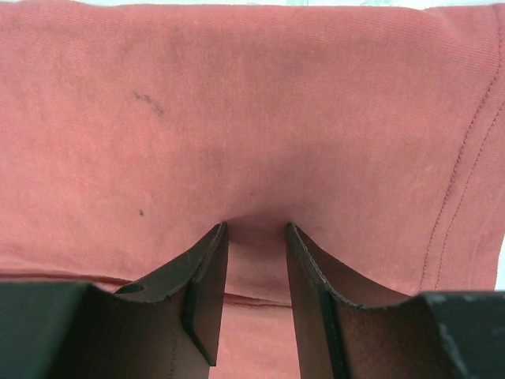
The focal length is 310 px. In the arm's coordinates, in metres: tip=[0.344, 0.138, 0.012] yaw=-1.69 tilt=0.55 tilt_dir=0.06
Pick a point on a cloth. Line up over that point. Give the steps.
Cloth: pixel (156, 124)
Going straight down, the gripper lands at: (257, 227)
Error right in the image ≈ -0.044 m
Error up in the image ≈ 0.050 m
Image right, in the arm's axes = (cos(yaw), sin(yaw)) = (cos(-1.69), sin(-1.69)) = (-0.119, -0.993)
Image up, in the arm's axes = (-sin(yaw), cos(yaw)) = (0.993, -0.119)
Move = error right × image right + error up × image up = -0.044 × (-0.119, -0.993) + 0.050 × (0.993, -0.119) = (0.055, 0.038) m
Goal = tip + move = (0.344, 0.138) + (0.055, 0.038) = (0.399, 0.176) m
Distance to move = √(0.055² + 0.038²) = 0.067 m
Lined up already (within 0.02 m)? 0.067 ≥ 0.02, so no
